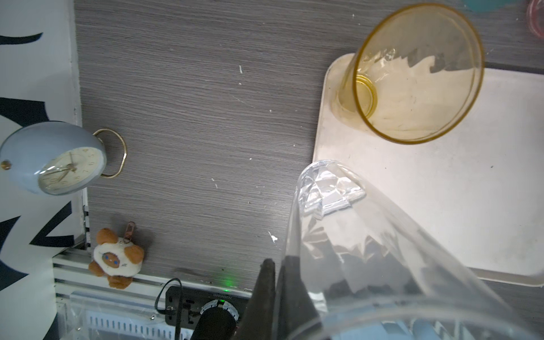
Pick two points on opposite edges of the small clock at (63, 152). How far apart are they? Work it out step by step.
Real size ≈ 8.7 cm
Edges: (63, 121), (63, 194)
Apparent size = 194 - 121 = 73 px
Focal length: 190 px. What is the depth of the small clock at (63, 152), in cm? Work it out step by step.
Depth = focal length × real size / apparent size = 190 × 8.7 / 73 = 22.6 cm
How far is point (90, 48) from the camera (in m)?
0.274
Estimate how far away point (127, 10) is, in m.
0.262
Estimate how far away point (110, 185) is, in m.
0.310
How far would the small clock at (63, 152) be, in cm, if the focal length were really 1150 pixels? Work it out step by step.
Depth = focal length × real size / apparent size = 1150 × 8.7 / 73 = 137.1 cm
